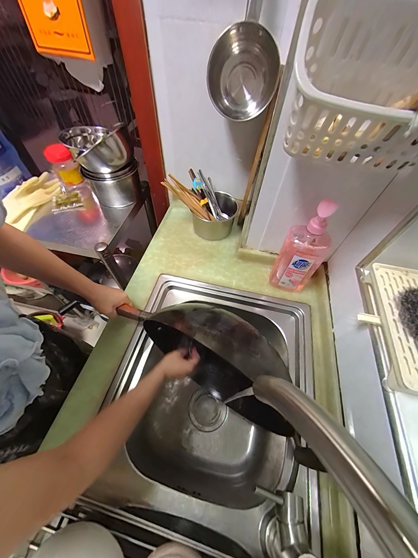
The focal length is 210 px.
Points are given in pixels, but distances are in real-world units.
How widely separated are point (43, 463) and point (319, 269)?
668 millimetres

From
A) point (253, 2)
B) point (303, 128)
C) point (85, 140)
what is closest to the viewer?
point (303, 128)

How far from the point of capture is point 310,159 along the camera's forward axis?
31.4 cm

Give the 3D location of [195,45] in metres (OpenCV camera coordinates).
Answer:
(-0.032, -0.530, 0.477)

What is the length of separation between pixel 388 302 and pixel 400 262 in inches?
3.91

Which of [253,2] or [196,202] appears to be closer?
[253,2]

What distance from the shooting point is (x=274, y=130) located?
396 mm

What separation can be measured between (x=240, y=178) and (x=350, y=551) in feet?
2.78

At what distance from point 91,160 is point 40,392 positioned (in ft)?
2.18

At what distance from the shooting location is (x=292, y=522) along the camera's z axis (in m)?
0.31

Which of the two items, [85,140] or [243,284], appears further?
[85,140]

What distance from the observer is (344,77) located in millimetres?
328

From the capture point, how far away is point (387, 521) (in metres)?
0.09

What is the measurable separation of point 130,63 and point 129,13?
0.09m

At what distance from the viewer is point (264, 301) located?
583 mm

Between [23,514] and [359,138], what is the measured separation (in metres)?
0.55

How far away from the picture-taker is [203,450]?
0.56m

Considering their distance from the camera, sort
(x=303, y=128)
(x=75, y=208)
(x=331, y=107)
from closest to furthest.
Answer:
(x=331, y=107) → (x=303, y=128) → (x=75, y=208)

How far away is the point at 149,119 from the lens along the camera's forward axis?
0.64 m

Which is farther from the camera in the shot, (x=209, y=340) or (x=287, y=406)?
(x=209, y=340)

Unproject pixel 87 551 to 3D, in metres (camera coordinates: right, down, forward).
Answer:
(-0.163, 0.366, 0.281)

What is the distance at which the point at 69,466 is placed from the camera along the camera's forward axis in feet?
0.84

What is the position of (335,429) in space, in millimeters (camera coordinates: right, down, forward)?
(73, 87, 122)
